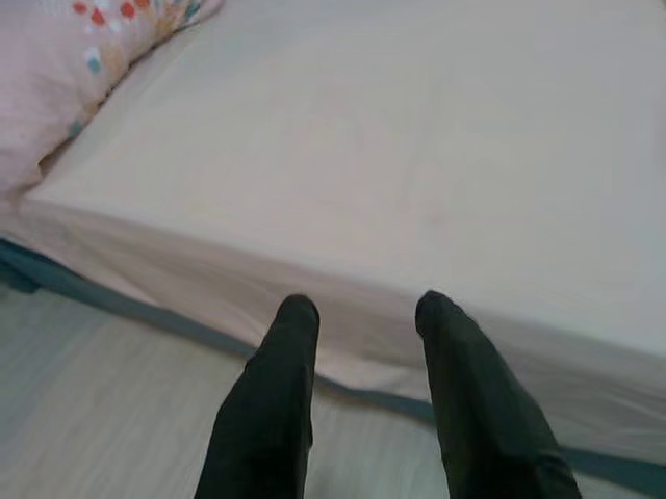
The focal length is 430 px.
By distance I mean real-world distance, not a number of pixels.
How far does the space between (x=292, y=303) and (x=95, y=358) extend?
97.8 centimetres

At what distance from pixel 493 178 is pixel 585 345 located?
0.688ft

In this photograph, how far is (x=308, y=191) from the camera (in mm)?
519

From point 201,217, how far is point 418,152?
285 millimetres

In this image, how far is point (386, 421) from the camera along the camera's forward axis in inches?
29.79

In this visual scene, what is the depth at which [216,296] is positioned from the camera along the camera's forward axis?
1.931ft

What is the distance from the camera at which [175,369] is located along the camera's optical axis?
0.868 meters

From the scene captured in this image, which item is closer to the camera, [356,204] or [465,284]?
[465,284]

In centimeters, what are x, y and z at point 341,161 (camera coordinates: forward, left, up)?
(54.4, -0.6, 11.3)

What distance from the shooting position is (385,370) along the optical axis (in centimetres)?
50.2

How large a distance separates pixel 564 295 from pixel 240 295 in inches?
14.82

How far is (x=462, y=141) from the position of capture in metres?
0.541

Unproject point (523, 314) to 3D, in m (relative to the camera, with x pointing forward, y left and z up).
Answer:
(0.396, -0.175, -0.061)

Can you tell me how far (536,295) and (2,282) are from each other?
1128 millimetres

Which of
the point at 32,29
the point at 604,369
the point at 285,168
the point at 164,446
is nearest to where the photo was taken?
the point at 604,369

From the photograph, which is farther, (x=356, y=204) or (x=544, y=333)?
(x=356, y=204)

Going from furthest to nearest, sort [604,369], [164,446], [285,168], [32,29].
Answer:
[164,446]
[32,29]
[285,168]
[604,369]

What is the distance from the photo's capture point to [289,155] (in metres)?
0.566

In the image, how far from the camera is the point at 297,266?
1.504ft

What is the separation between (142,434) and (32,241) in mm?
405

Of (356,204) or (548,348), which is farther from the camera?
(356,204)

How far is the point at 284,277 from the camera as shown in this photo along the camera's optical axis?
0.476 meters

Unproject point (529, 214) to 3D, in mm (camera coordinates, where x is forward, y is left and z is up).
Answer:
(459, -209, 38)
